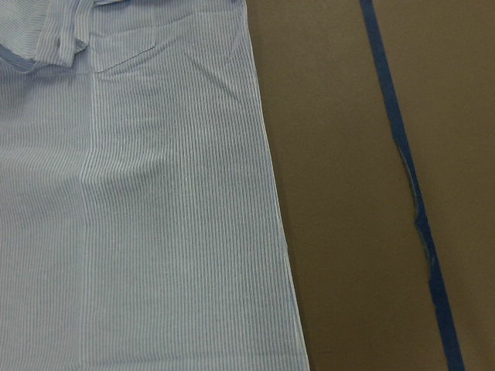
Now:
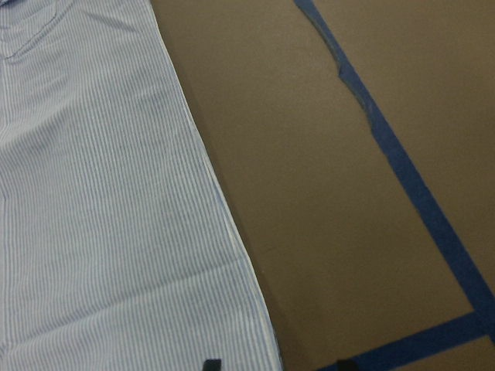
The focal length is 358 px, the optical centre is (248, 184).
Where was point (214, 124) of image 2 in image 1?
[297, 226]
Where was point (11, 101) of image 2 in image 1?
[99, 124]
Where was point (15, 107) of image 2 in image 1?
[102, 132]
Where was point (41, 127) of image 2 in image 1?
[133, 169]
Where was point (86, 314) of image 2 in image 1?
[158, 358]
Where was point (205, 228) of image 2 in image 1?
[275, 319]
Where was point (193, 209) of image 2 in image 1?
[267, 298]
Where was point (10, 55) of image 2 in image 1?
[101, 70]
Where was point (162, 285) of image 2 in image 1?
[230, 356]
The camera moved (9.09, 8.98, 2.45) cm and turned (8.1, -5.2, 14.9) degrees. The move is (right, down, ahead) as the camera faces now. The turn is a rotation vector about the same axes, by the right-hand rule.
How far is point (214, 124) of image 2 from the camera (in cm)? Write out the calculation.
In image 1: (297, 226)
Lens distortion: small
Without the rotation = (297, 226) rotated by (-8.1, 5.2, -14.9) degrees = (348, 260)
Shift in y = 260 - 124 = 136 px
Pixels from centre = 260 - 184 = 76 px
Depth = (focal length * move down - pixels from centre * move ahead) / shift = (358 * 8.98 - 76 * 2.45) / 136 = (3214.84 - 186.2) / 136 = 3028.64 / 136 = 22.3 cm
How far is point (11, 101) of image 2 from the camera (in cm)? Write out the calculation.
In image 1: (99, 124)
Lens distortion: small
Without the rotation = (99, 124) rotated by (-8.1, 5.2, -14.9) degrees = (133, 210)
Shift in x = 133 - 11 = 122 px
Pixels from centre = 133 - 248 = -115 px
Depth = (focal length * move right - pixels from centre * move ahead) / shift = (358 * 9.09 - (-115) * 2.45) / 122 = (3254.22 - (-281.75)) / 122 = 3535.97 / 122 = 29.0 cm
